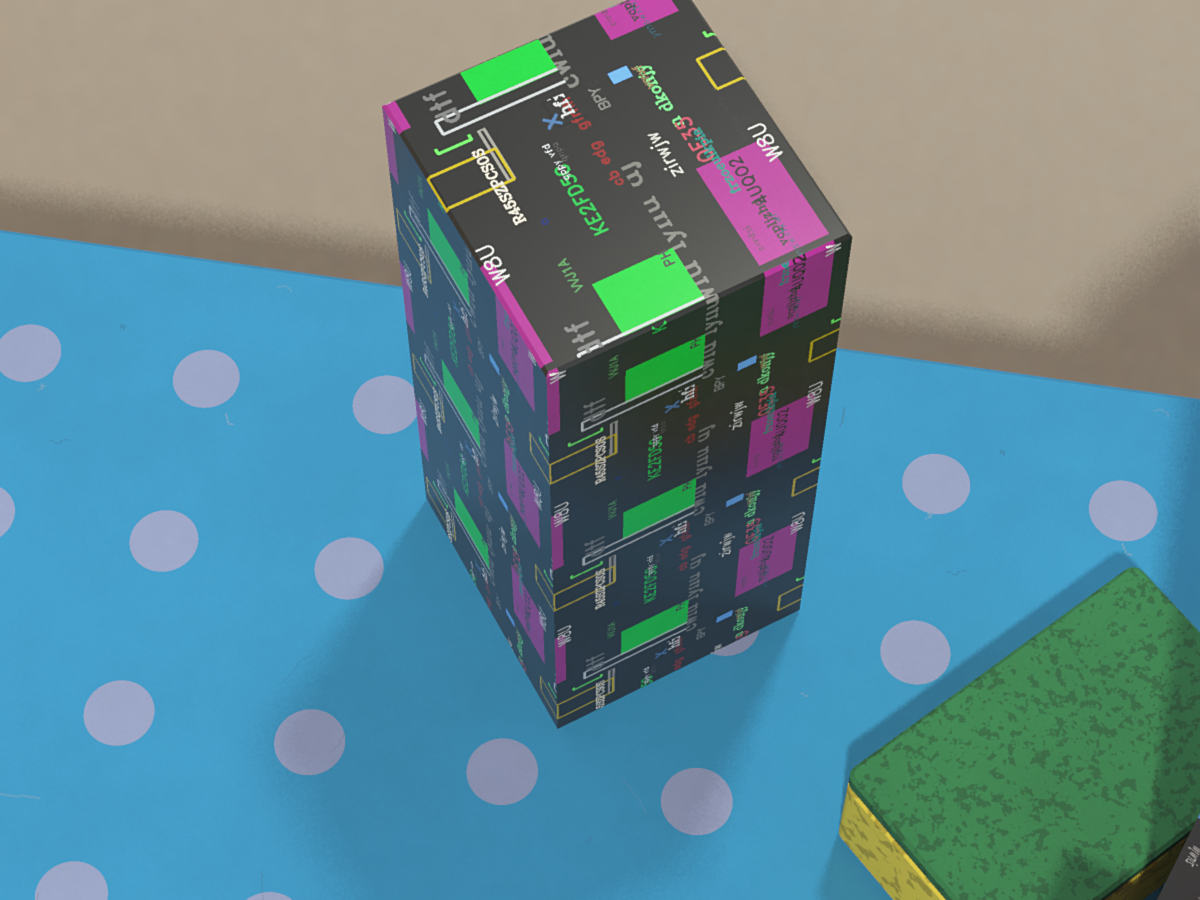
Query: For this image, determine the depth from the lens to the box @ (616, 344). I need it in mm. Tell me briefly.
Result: 593 mm, roughly.
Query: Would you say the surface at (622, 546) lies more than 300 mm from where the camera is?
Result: yes
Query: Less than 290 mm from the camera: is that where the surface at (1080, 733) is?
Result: no
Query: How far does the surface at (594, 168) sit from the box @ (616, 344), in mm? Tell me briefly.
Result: Close to 42 mm.
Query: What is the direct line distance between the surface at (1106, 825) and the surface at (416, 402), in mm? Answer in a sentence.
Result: They're about 197 mm apart.
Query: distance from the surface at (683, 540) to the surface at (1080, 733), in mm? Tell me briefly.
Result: Somewhere around 108 mm.
